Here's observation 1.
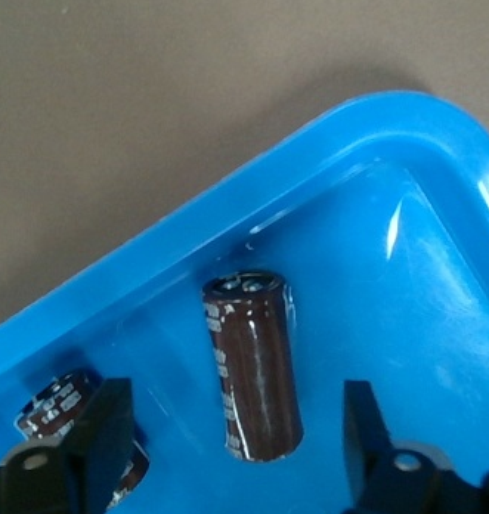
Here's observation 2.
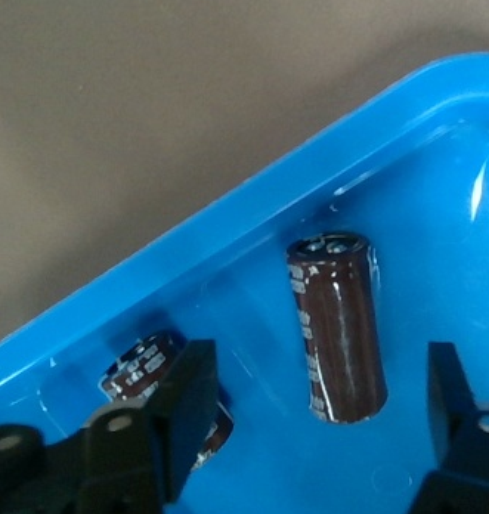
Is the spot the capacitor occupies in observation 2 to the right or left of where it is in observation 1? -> Right.
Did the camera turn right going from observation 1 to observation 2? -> No.
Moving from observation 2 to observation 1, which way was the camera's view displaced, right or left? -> Right.
